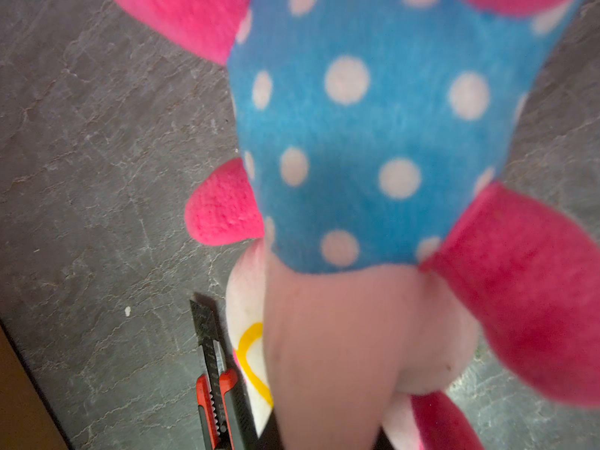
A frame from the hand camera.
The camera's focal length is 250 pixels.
The spot at [86, 152] — depth?
Answer:
About 21.6 cm.
Could you estimate how far the spot at [360, 50] is from the camera?
Answer:
4.4 cm, roughly.
Camera-to-spot at [120, 365] range?
Answer:
It's roughly 22.1 cm from the lens.
Guess how far the spot at [77, 173] is from the lens.
Answer:
Roughly 22.0 cm from the viewpoint.
Please verify whether the lens is less than 4 cm from the spot at [265, 406]. Answer yes or no.
Answer:
No.
How far away from the viewer does the spot at [79, 78] sit?
Answer:
Around 21.4 cm.
Find the real distance, not the image one, between the spot at [265, 406] and the spot at [86, 152].
Answer:
That's roughly 23.0 cm.
